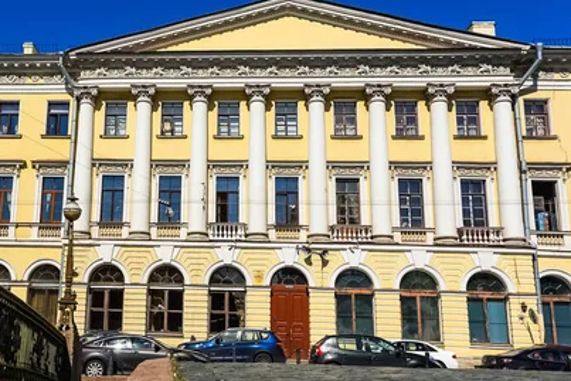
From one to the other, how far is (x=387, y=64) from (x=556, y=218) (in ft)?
33.7

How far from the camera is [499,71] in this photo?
2946cm

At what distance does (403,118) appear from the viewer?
2962 cm

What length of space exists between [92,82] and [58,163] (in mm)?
4149

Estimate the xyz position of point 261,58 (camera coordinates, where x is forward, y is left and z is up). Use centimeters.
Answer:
(2901, 115, 620)

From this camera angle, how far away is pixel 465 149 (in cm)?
2924

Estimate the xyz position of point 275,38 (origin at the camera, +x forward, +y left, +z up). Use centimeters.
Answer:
(2978, 49, 731)

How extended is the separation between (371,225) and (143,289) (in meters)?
10.5

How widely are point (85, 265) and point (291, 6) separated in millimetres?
15510

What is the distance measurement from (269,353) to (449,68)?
15919 millimetres

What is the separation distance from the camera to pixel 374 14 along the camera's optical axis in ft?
97.1

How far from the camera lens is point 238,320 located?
26.9 meters

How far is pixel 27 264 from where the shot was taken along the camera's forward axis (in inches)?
1060

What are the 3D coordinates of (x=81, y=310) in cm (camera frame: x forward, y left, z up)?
(2639, 891, -527)

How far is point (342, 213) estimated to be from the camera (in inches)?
1118

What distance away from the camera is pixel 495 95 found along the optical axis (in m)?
29.4

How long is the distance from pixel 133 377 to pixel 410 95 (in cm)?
2485

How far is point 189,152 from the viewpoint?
93.6ft
